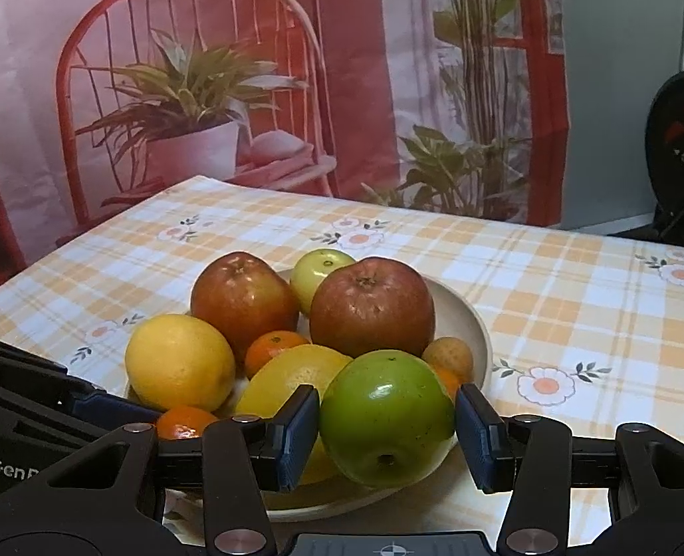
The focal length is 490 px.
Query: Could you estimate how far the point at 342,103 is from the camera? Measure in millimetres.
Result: Around 765 mm.
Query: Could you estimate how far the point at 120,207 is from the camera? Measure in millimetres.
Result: Around 711 mm.
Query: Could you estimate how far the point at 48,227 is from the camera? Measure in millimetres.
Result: Around 672 mm.
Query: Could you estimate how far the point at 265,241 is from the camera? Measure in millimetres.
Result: Around 455 mm.
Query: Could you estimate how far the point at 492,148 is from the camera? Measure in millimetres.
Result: Around 882 mm.
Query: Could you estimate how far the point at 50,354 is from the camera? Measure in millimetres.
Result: Around 342 mm.
